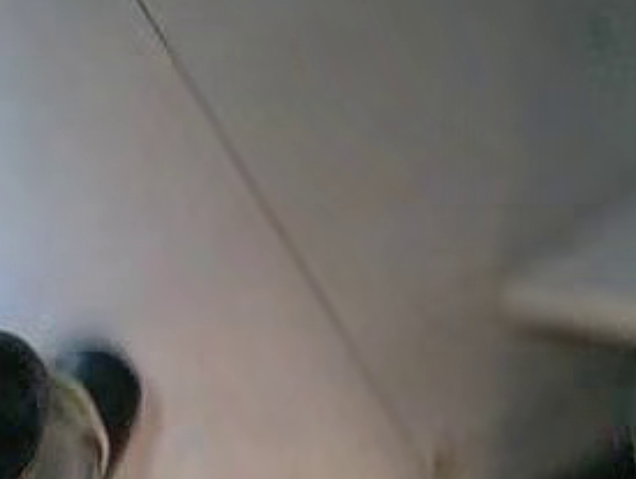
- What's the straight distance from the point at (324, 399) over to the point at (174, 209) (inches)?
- Best guess: 6.5 in.
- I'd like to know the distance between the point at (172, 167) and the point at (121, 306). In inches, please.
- My estimate is 3.8 in.
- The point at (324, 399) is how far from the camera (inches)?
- I'd say 25.2 in.
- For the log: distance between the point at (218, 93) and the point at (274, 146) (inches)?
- Estimated: 2.0 in.
